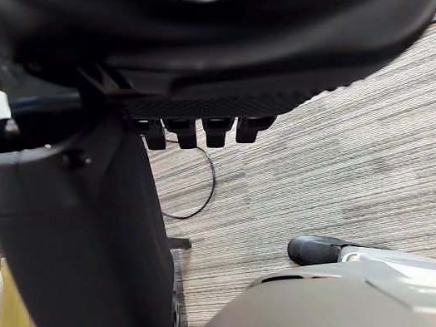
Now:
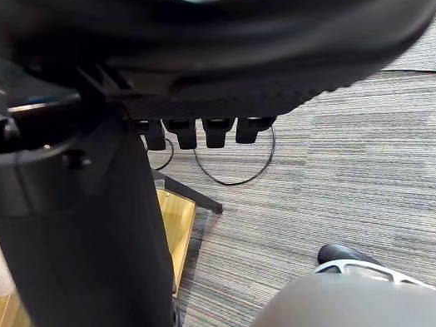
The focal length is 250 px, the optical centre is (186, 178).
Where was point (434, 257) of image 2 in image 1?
[381, 216]
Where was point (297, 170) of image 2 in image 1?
[241, 183]
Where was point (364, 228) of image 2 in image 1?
[315, 213]
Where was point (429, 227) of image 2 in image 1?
[365, 192]
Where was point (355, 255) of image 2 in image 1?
[318, 240]
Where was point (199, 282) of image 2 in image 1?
[191, 326]
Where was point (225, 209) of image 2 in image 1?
[192, 241]
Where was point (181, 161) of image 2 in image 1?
hidden
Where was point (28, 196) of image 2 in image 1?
on the gripper
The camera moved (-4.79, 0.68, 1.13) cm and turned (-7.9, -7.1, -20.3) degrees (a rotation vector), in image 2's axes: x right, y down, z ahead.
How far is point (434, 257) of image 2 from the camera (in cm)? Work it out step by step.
Match in image 1: (381, 216)
Lens distortion: too large to triangulate
Estimated depth: about 43.5 cm
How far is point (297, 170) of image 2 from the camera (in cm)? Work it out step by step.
Match in image 1: (241, 183)
Lens distortion: small
Corrected for the turn = (241, 183) rotated by (7.9, 7.1, 20.3) degrees = (275, 174)
Shift in x = 275 - 297 = -22 px
Pixels from centre = 275 - 186 = 89 px
Depth = (focal length * move right - pixels from centre * move ahead) / shift = (250 * (-4.79) - 89 * 1.13) / (-22) = (-1197.5 - 100.57) / (-22) = -1298.07 / (-22) = 59.0 cm
